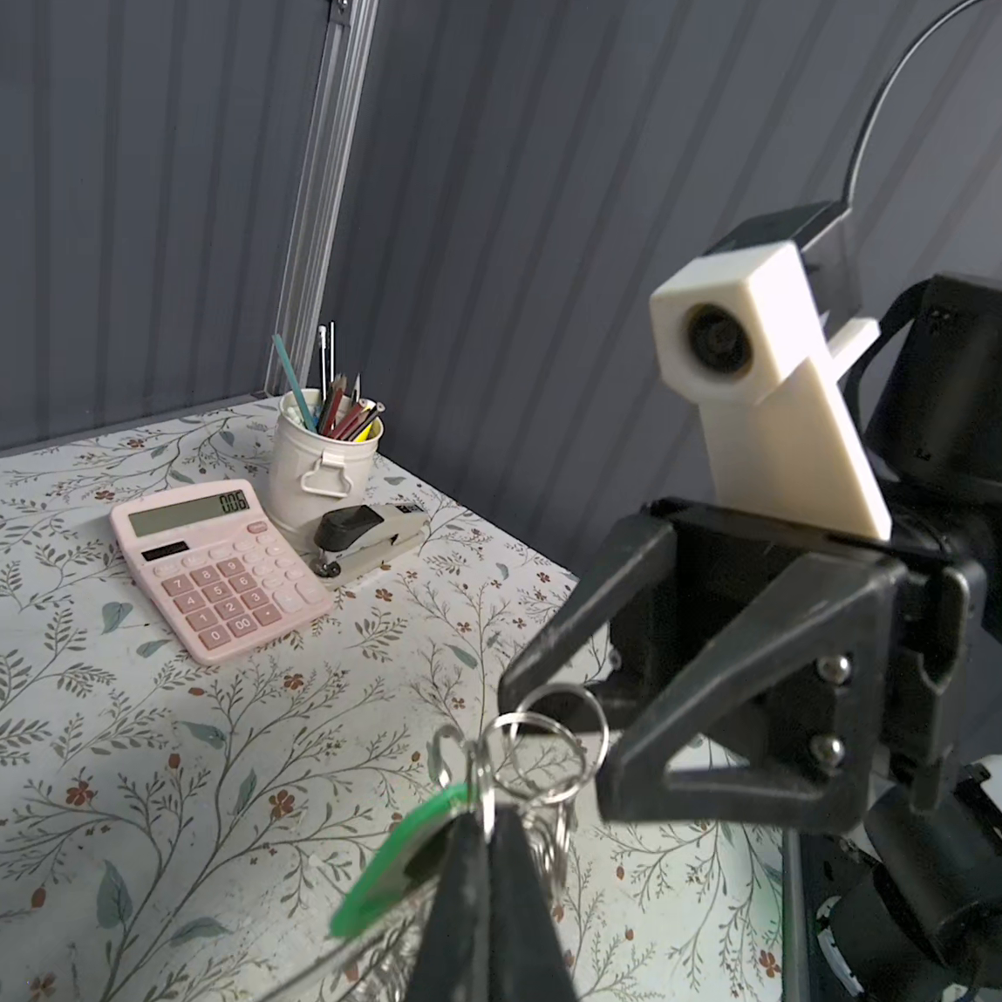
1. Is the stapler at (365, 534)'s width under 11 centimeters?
yes
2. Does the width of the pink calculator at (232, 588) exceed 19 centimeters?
no
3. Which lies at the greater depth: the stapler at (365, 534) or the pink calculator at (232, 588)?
the stapler
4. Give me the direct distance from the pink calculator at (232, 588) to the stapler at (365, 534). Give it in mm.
120 millimeters
